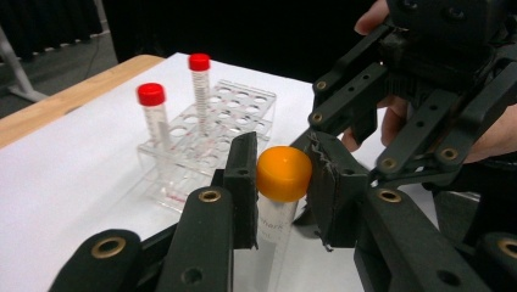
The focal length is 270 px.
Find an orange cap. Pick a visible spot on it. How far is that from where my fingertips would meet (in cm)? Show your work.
Where the fingertips would meet: pixel (280, 163), depth ≈ 11.4 cm
Orange cap: pixel (284, 167), depth ≈ 8.9 cm
Forward = object depth − fingertip depth = 8.9 − 11.4 = -2.5 cm
Right of the fingertips ≈ -0.1 cm
Down from the fingertips ≈ 0.0 cm
Distance = √(forward² + right² + down²) = √((-2.5)² + (-0.1)² + 0.0²) = 2.5 cm
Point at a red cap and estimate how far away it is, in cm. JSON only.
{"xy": [151, 93], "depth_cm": 20.2}
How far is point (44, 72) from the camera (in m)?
1.727
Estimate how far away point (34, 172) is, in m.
0.294
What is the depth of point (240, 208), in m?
0.076
